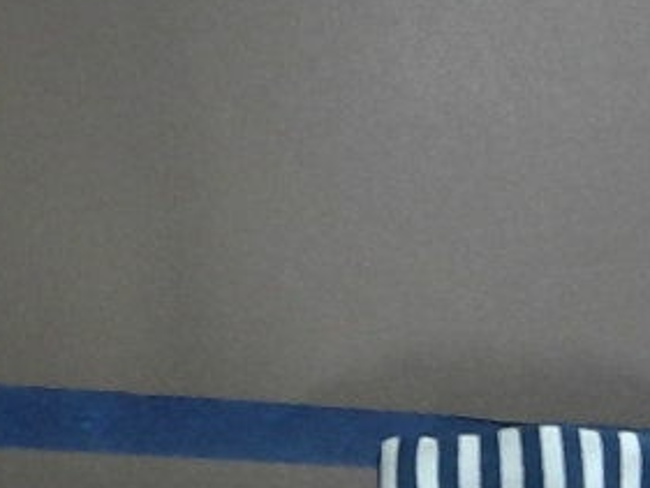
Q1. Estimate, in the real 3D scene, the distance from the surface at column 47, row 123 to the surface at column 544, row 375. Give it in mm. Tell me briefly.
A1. Roughly 99 mm.

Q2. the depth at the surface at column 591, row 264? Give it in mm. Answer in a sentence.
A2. It's 203 mm away.

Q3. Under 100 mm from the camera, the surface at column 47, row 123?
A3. Nope

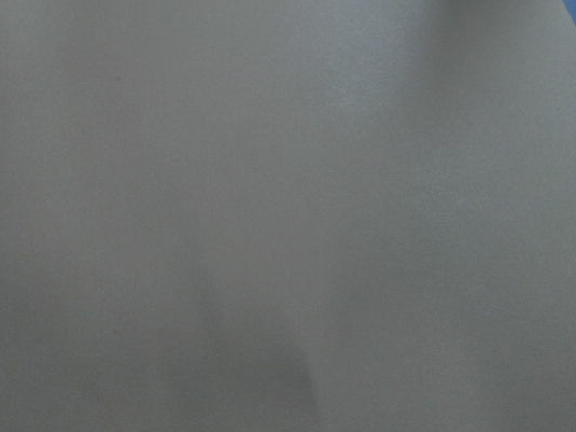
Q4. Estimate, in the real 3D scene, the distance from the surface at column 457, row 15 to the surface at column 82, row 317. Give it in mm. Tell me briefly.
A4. Roughly 268 mm.

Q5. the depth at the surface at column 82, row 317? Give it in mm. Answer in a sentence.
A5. It's 232 mm away.

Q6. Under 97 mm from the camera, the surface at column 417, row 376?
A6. Nope

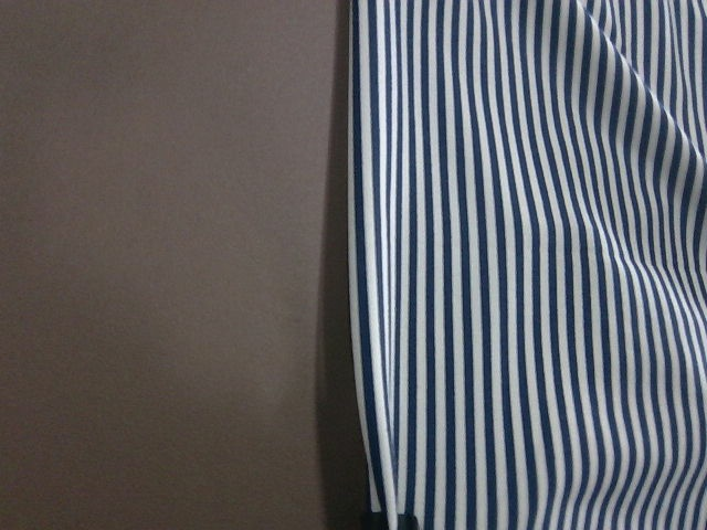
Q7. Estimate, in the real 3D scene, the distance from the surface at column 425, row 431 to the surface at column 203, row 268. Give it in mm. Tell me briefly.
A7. Roughly 89 mm.

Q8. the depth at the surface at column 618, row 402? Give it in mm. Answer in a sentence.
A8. It's 198 mm away.

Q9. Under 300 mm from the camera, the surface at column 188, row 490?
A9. Yep

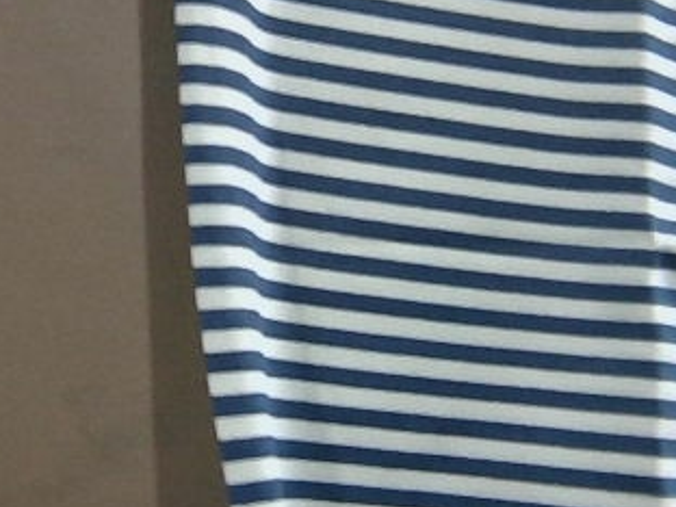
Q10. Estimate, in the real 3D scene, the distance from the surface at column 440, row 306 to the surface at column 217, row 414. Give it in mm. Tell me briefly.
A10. Roughly 46 mm.

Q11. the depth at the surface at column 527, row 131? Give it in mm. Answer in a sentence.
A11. It's 195 mm away.

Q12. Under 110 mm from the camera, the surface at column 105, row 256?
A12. Nope

